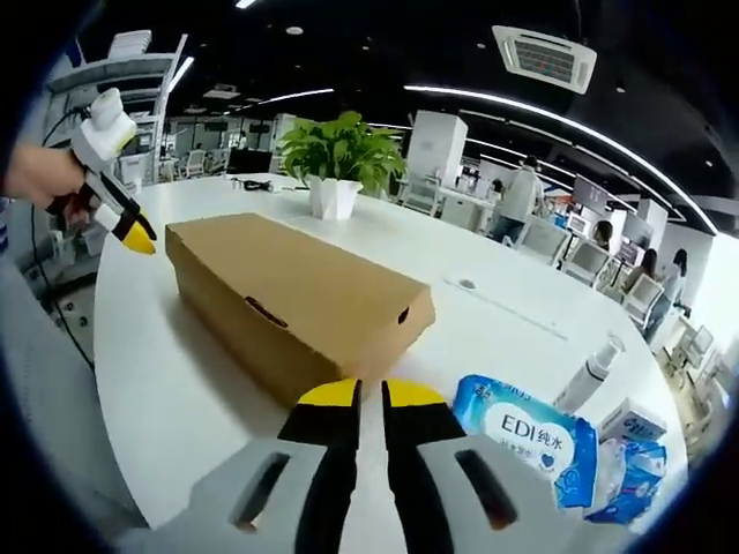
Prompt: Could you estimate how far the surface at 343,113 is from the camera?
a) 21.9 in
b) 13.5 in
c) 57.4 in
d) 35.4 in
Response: a

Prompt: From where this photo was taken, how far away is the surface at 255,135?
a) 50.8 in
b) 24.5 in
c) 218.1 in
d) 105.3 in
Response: c

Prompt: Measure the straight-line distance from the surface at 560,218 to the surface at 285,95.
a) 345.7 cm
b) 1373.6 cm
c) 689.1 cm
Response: c

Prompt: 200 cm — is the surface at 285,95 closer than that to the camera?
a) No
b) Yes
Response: a

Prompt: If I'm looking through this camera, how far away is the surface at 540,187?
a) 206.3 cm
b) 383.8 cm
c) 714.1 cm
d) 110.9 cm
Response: a

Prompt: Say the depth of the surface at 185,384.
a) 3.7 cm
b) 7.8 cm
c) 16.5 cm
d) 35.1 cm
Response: c

